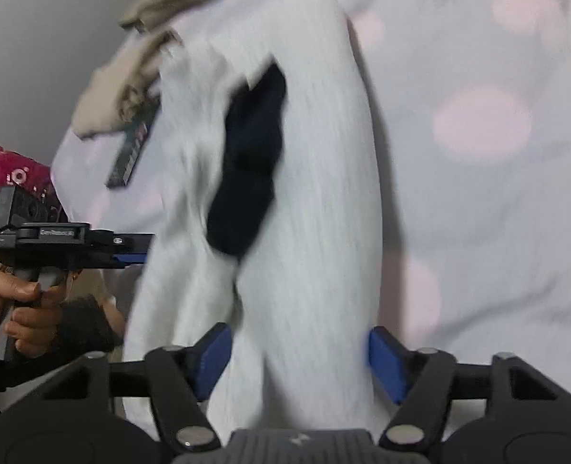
Input: Estimate depth: the point at (25, 76). Use cm. Just the number.
Output: 118.9
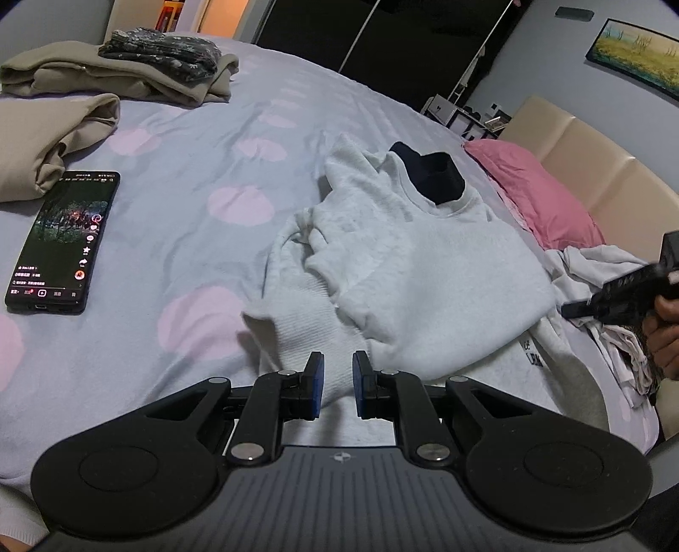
Input: Estimate depth: the point at (143, 375). Use cm. Just the number.
Output: 16.3
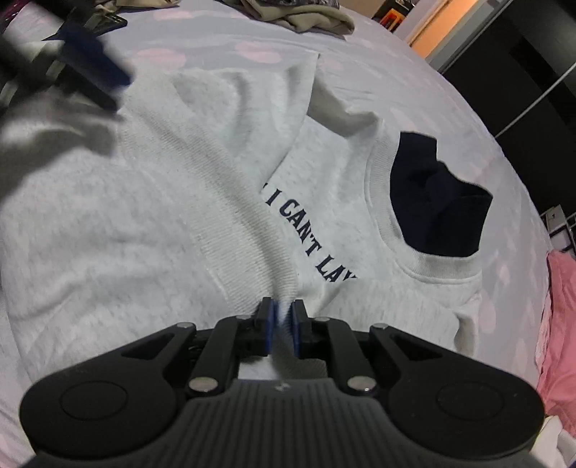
Input: Estimate depth: the point at (366, 55). Use cm. Just the number.
Output: 52.8
